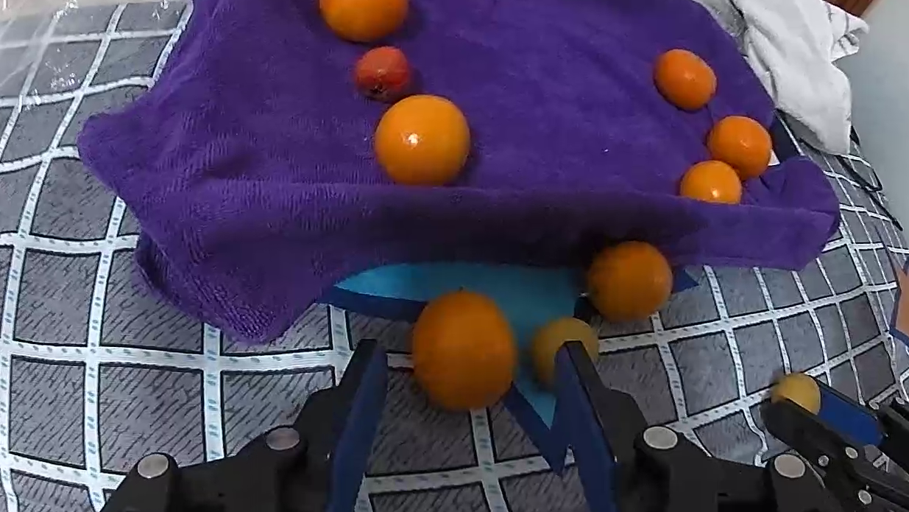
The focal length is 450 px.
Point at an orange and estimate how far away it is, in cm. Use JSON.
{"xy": [463, 342], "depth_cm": 12.3}
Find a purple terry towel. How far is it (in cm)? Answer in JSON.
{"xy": [255, 186], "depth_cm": 10.8}
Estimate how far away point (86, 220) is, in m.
0.121
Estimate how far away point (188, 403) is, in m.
0.109
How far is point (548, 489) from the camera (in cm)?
12.9
